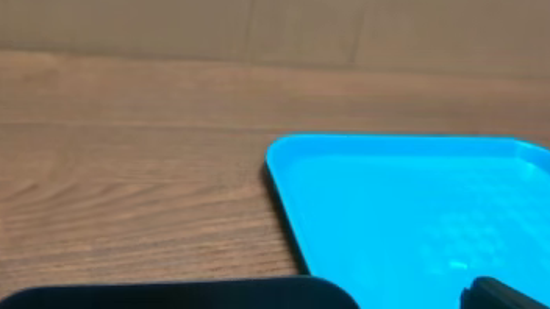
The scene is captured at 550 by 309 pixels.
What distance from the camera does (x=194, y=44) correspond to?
61.1cm

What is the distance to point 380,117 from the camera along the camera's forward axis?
0.570 m

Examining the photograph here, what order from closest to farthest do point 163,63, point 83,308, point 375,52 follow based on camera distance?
point 83,308 < point 163,63 < point 375,52

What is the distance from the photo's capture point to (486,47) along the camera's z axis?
715 mm

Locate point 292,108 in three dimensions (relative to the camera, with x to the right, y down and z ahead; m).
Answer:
(0.018, -0.050, 0.551)

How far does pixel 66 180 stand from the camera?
0.379 metres

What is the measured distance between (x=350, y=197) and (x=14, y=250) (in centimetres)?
25.5

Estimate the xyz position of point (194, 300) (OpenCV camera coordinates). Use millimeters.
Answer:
(-43, 77, 270)

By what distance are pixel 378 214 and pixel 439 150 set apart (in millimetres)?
134

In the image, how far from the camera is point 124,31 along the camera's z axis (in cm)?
58.1

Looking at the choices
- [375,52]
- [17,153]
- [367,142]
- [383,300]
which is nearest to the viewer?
[383,300]

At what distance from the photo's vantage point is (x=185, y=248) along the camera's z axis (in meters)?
0.345

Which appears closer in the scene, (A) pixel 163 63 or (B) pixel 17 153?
(B) pixel 17 153

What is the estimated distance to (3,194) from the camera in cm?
35.3

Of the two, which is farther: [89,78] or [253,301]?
[89,78]

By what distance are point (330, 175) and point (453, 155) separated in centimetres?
14.3

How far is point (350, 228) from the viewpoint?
39.3 centimetres

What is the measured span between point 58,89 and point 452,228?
1.262 ft

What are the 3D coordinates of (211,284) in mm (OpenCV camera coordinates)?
(-34, 68, 268)

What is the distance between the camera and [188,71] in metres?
0.587

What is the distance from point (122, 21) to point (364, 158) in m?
0.319

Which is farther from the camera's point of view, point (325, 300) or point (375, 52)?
point (375, 52)

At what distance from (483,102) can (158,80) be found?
0.401 meters
